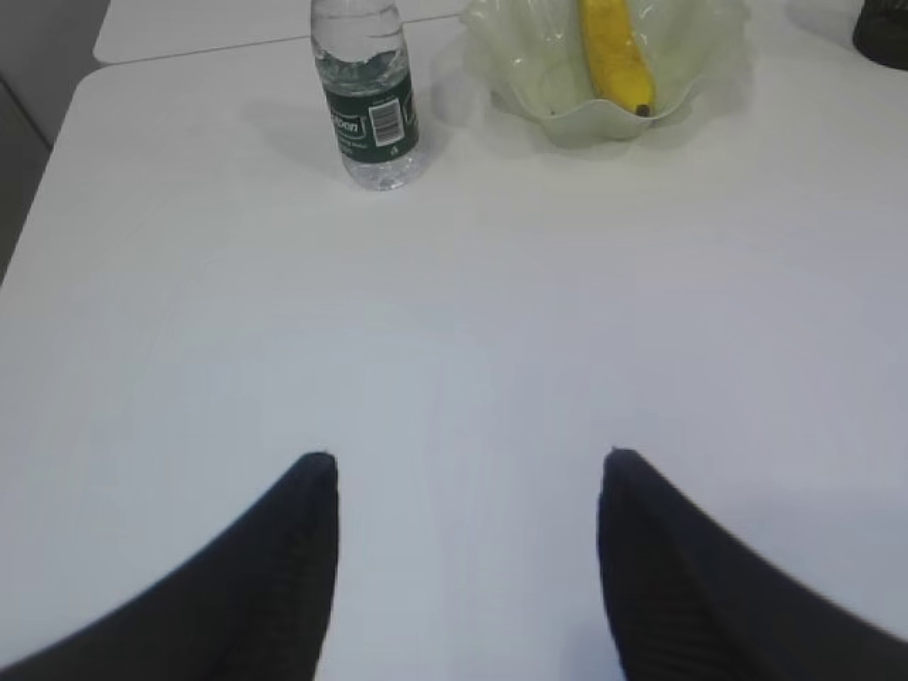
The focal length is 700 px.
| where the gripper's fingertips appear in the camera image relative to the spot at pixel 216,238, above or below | below |
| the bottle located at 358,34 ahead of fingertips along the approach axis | 35.8 cm |
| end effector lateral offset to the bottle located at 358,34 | left: 6.3 cm |
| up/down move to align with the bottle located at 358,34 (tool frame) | up: 8.0 cm |
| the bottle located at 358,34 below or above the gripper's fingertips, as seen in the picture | above |
